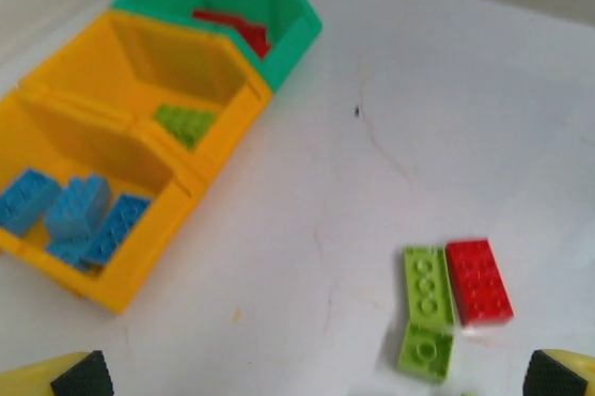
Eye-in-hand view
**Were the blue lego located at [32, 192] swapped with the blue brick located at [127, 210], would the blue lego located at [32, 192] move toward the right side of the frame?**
yes

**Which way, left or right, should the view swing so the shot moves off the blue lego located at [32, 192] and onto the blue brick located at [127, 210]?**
right

